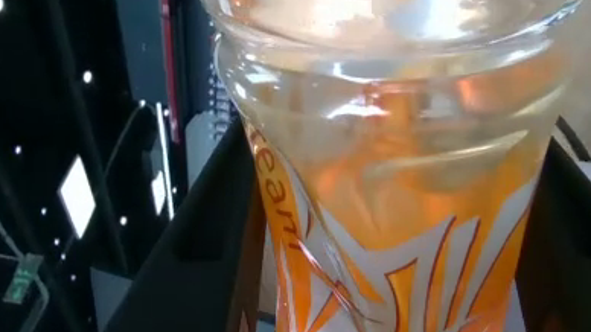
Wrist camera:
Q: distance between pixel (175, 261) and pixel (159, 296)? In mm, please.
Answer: 7 millimeters
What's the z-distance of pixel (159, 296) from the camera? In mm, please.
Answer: 78 millimeters
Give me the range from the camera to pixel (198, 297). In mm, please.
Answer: 77 millimeters
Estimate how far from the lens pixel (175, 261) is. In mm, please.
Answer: 83 millimeters
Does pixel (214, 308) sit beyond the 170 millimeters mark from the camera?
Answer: no
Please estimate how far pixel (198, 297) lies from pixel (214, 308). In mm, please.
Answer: 3 millimeters
